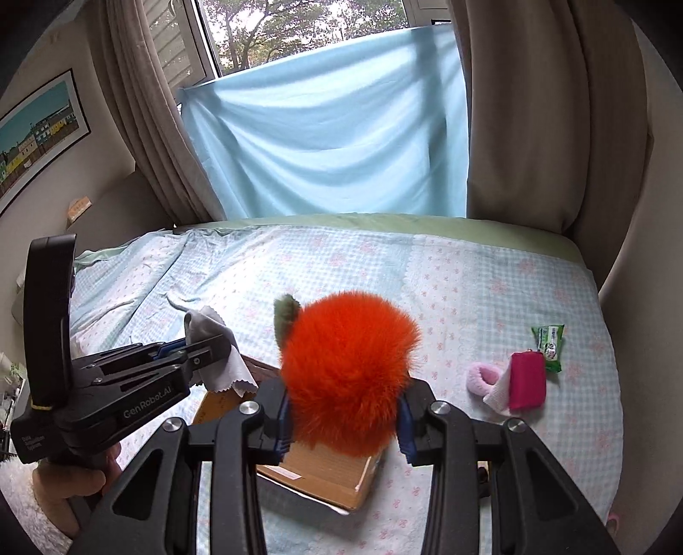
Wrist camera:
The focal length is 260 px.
[request] Estimate the depth separation of the magenta pouch located at [527, 378] relative to the cloth located at [222, 363]. (in centimeters) Leave out the unit.
[reply] 16.6
[request] So how far away from us is the pink scrunchie located at [483, 376] in this picture (centimeters)? Leave out the unit.
[reply] 38.6
[request] camera to the box located at [325, 470] distance pls
(in centimeters) Leave out the unit.
[reply] 37.4
